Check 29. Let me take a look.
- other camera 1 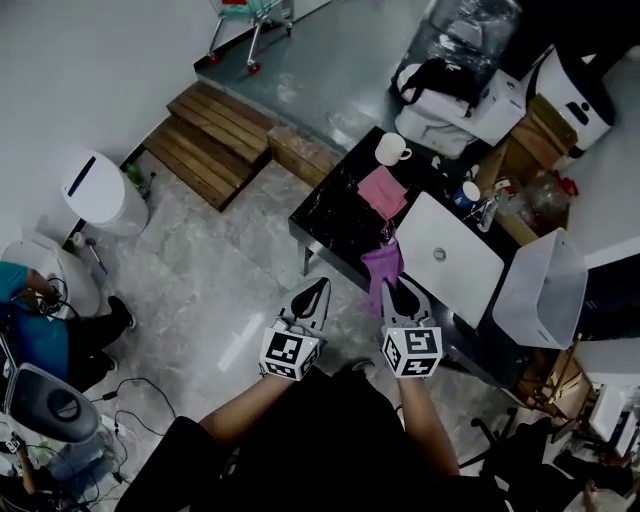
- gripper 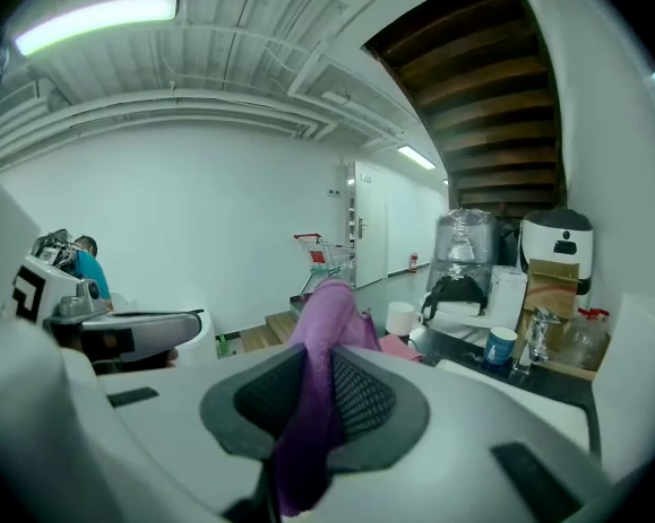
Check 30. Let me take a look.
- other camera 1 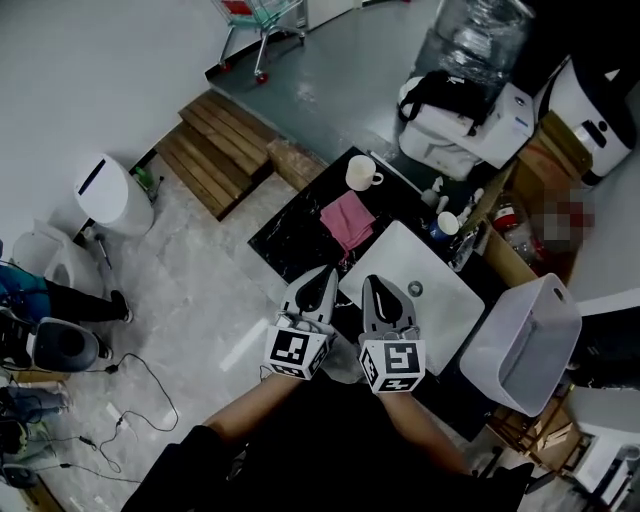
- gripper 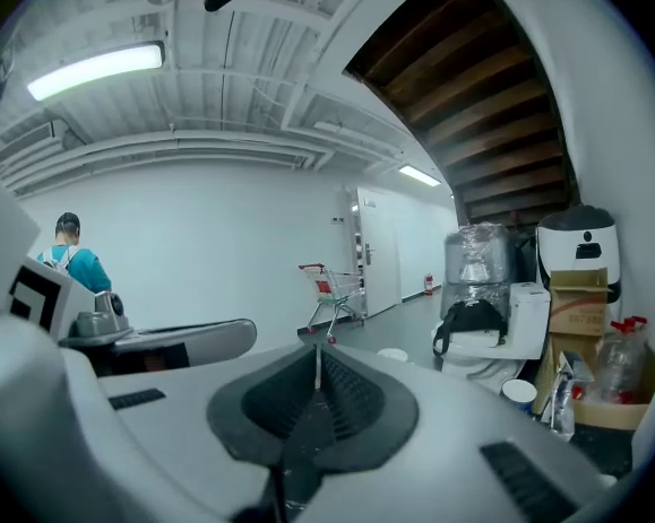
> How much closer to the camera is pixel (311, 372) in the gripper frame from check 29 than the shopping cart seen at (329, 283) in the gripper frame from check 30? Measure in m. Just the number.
1.78
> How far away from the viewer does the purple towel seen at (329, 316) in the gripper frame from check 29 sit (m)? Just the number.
0.11
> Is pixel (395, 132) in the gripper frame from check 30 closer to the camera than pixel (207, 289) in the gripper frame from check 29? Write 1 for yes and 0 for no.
0
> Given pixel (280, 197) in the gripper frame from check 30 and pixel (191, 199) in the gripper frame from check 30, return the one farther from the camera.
pixel (280, 197) in the gripper frame from check 30
